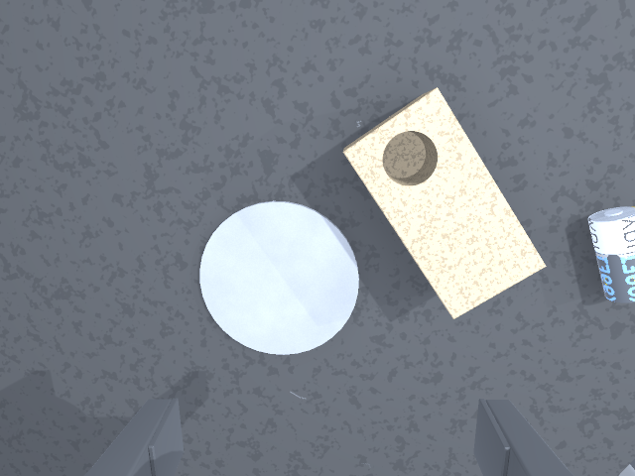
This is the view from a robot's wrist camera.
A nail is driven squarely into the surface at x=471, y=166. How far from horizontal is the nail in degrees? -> 90 degrees
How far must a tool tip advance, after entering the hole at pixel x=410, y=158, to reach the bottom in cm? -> 4 cm
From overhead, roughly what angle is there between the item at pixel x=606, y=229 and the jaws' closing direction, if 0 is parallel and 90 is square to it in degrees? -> 72 degrees
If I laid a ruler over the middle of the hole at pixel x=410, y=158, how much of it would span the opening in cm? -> 3 cm
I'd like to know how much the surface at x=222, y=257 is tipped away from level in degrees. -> 0 degrees
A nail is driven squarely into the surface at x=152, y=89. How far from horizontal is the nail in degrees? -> 90 degrees
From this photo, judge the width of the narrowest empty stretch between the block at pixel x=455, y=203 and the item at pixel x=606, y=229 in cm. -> 4 cm
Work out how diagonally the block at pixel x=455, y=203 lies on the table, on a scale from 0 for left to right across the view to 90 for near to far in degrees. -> 56 degrees
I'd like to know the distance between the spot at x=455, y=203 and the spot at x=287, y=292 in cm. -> 12 cm
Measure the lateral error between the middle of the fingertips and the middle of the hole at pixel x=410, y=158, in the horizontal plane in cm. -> 7 cm
